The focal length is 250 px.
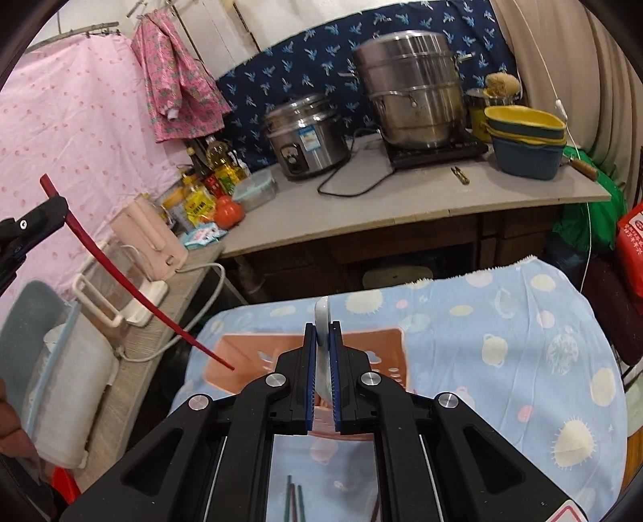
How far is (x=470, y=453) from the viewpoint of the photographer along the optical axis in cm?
3.8

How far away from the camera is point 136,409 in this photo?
32.0 centimetres

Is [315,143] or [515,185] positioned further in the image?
[315,143]

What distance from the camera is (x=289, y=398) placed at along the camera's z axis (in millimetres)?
68

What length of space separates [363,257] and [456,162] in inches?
15.01

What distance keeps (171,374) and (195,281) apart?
298mm

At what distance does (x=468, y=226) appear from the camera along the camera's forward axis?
57.8 cm

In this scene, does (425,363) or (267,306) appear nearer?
(425,363)

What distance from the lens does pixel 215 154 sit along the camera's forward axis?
79.3 cm

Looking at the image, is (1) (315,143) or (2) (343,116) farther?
(2) (343,116)

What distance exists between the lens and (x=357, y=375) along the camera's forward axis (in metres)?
0.076

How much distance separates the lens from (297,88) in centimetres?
78.4

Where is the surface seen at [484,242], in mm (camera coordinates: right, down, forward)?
(470, -81, 617)

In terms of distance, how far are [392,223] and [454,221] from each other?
0.218 meters

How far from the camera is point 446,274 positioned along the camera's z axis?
92.6cm

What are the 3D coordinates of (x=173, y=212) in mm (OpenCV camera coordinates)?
(-545, -210, 769)

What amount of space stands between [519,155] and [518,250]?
33.1cm
